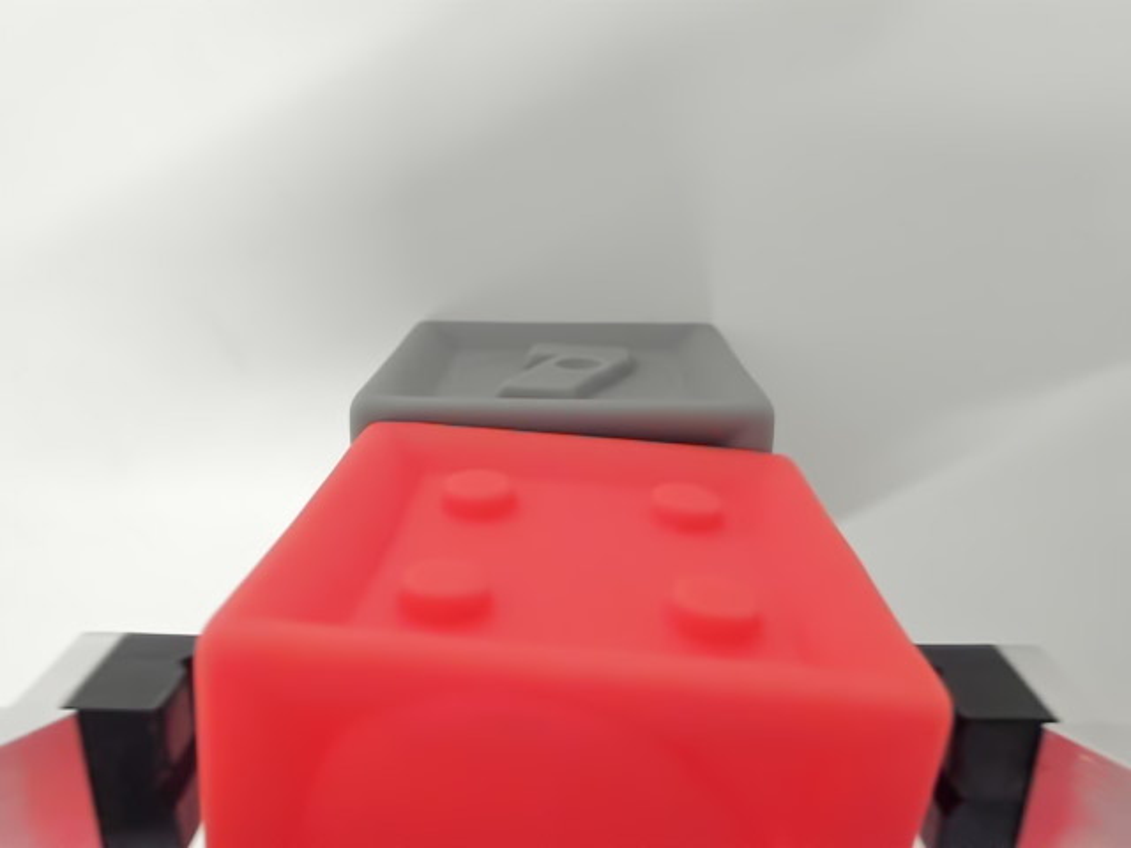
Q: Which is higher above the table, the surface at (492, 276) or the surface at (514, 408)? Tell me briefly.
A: It's the surface at (514, 408).
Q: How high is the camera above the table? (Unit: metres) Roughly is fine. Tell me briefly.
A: It's 0.16 metres up.
